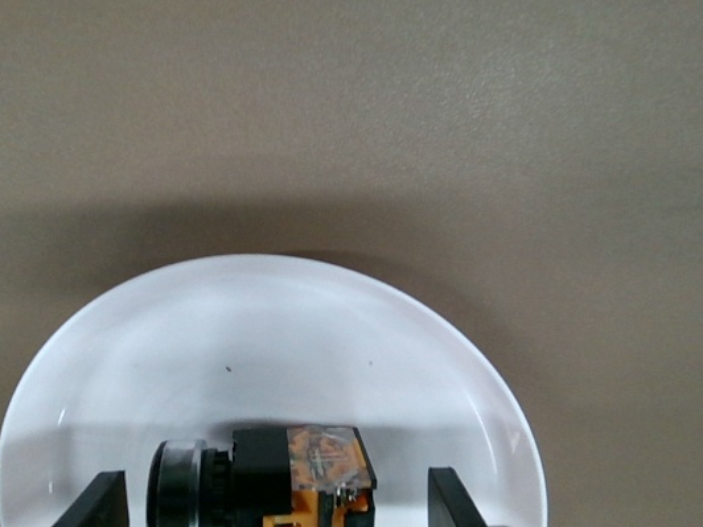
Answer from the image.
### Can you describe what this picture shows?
A black and orange device with a rounded black and silver end sits on a white plate on a brownish surface, with two dark gripper fingers at the bottom edge.

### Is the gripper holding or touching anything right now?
It doesn't appear to be holding anything; its fingers are open on either side of the object on the plate.

